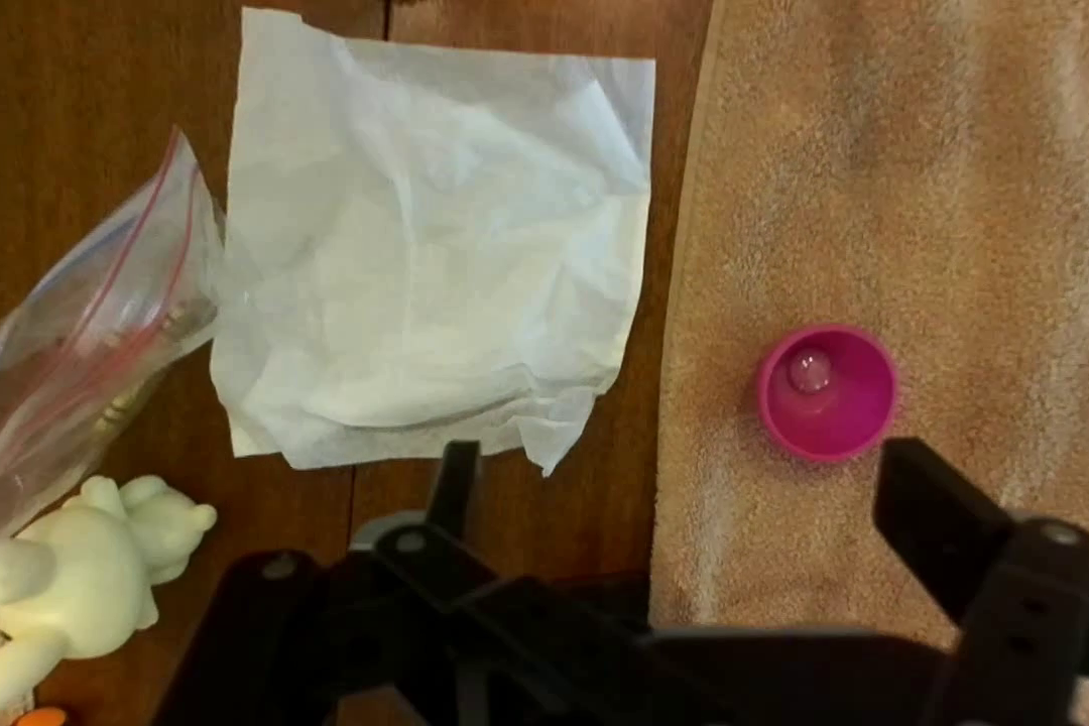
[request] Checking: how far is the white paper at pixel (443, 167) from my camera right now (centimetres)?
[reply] 31.3
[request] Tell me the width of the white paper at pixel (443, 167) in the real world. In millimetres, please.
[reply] 190
